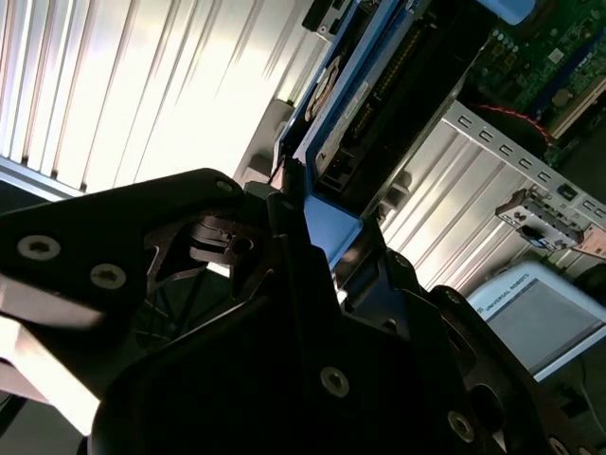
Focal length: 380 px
Say how much deeper the point at (62, 53) sits than the point at (416, 347).
Answer:
It's 34 cm deeper.
How far would I have to move to get from the point at (416, 347) to the point at (157, 38) in a straight line?
Answer:
Roughly 45 cm.
Along the viewing direction, how far away is the point at (157, 38)?
Answer:
Roughly 42 cm from the viewpoint.
What's the depth of the point at (94, 51) in this frame?
Answer:
It's about 43 cm away.
